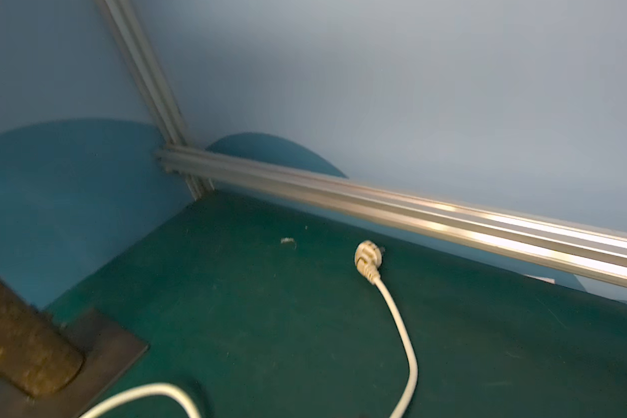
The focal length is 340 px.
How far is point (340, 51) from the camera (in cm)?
38.0
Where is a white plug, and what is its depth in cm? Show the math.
Position in the image: (367, 259)
Edge pixels: (365, 277), (370, 241)
Span in the image = sqrt((370 - 365)^2 + (277 - 241)^2) = 36 px
True span: about 4.5 cm
Depth = focal length * true span / span in the image = 340 * 4.5 / 36 = 42.5 cm
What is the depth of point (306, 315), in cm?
40.0
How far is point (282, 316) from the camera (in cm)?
40.5
